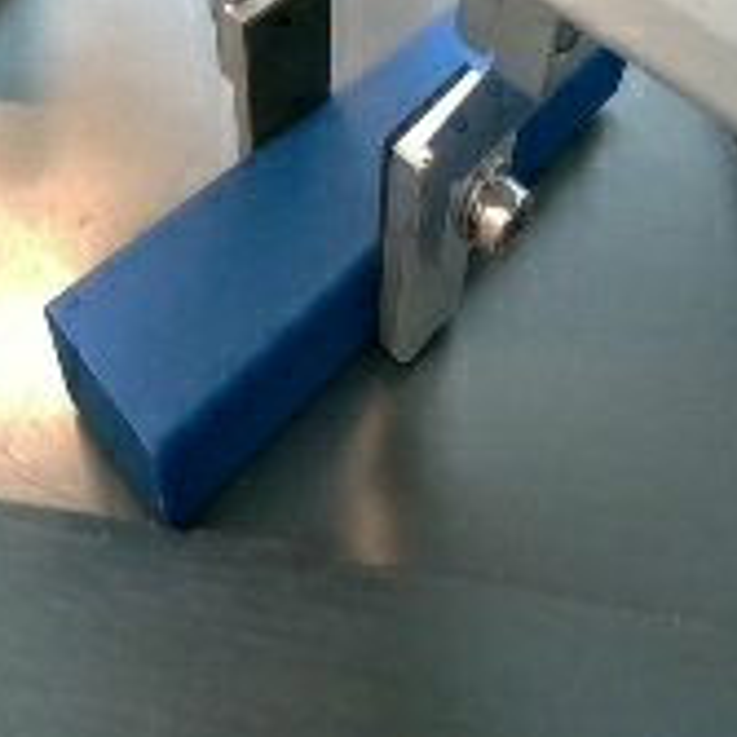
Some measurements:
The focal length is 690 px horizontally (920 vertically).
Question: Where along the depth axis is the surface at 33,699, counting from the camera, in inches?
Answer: Around 2.6 inches.

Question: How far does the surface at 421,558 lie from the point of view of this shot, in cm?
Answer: About 12.3 centimetres from the camera.

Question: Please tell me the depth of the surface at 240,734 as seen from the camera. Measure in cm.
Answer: Approximately 6.6 centimetres.

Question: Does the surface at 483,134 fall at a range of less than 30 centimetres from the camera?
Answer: yes

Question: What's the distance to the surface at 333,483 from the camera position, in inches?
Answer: The depth is 5.0 inches.

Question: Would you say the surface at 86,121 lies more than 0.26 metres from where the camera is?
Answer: no

